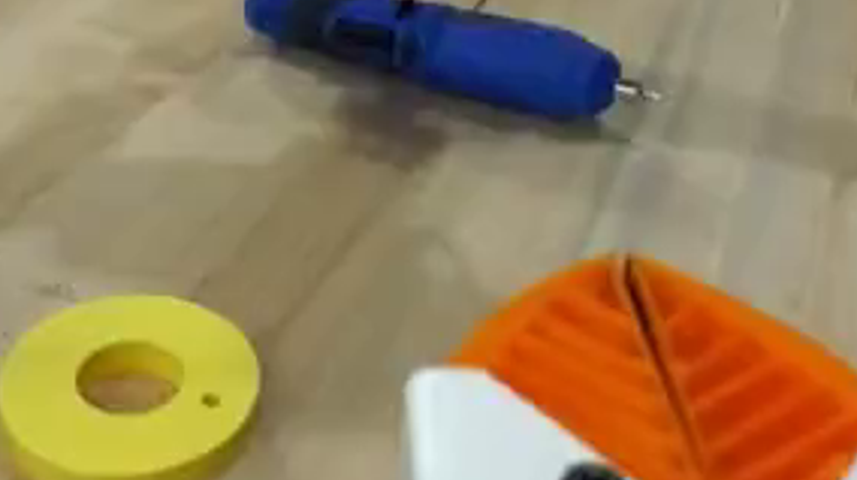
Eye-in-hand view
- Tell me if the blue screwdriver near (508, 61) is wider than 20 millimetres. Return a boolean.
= True
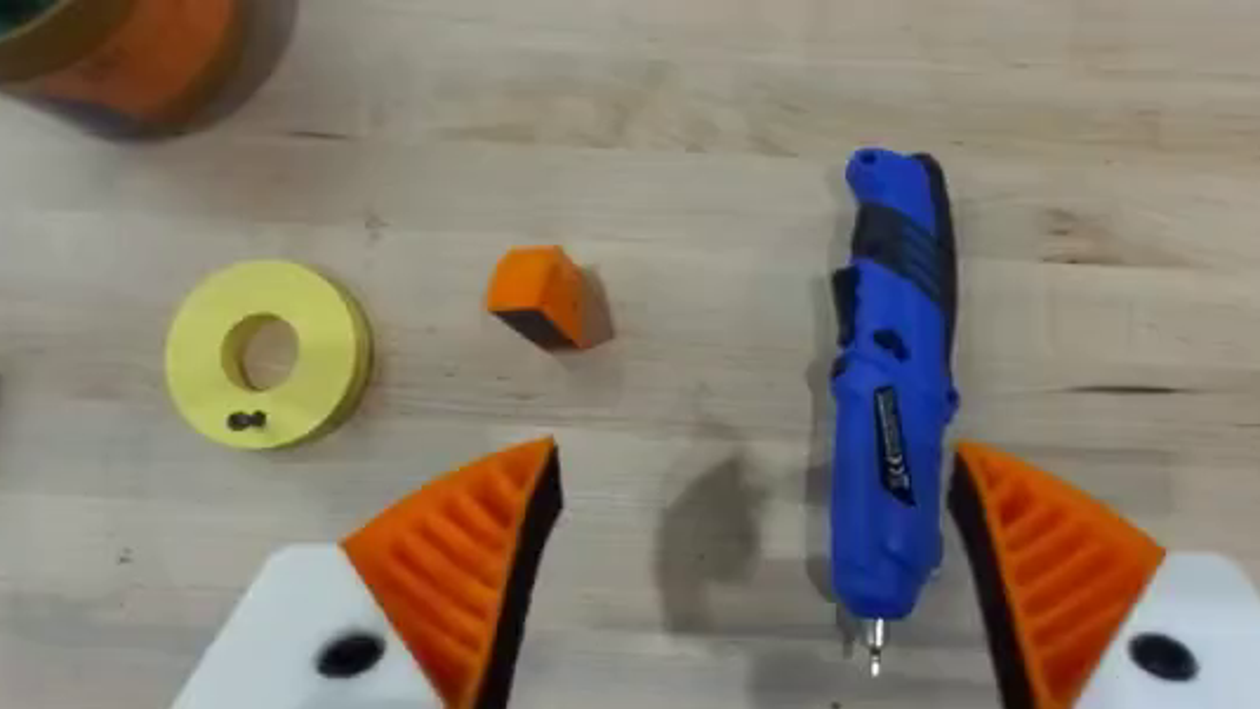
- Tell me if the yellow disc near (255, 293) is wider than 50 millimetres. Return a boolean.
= True
